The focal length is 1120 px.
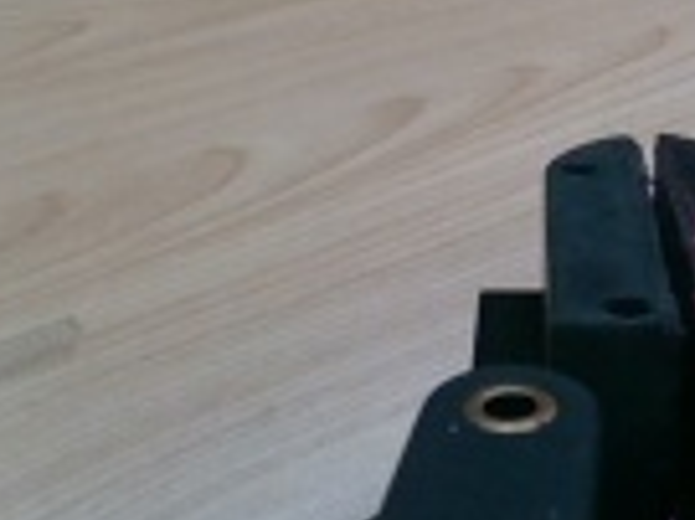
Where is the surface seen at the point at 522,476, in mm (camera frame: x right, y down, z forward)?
(10, 12, 64)

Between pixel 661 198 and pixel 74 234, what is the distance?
182 mm

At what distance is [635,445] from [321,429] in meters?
0.151

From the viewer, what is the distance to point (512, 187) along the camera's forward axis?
27.2 cm

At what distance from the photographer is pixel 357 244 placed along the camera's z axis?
0.258m

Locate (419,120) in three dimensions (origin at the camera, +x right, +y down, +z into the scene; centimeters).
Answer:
(1.9, -3.6, 28.7)

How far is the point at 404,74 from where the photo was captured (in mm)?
299

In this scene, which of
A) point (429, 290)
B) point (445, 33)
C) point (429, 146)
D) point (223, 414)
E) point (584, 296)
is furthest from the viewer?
point (445, 33)

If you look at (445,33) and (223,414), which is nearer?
(223,414)

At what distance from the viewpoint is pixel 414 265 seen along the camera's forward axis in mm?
254

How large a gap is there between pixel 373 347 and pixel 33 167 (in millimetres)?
92

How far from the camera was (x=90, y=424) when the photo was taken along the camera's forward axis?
0.737 feet

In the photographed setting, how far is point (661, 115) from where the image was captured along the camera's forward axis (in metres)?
0.294

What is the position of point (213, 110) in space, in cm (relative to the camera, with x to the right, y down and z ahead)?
(-3.2, -3.8, 28.6)

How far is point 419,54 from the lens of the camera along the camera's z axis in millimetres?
305

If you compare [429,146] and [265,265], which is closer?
[265,265]

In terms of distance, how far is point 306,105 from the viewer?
288mm

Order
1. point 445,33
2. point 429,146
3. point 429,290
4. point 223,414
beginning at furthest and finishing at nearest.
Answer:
point 445,33, point 429,146, point 429,290, point 223,414

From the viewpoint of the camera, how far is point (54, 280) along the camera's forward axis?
24.8 centimetres

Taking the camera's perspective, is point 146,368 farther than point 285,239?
No

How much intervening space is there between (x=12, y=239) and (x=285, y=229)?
57 mm

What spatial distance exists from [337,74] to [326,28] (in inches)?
0.80

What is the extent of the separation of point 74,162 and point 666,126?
149 mm
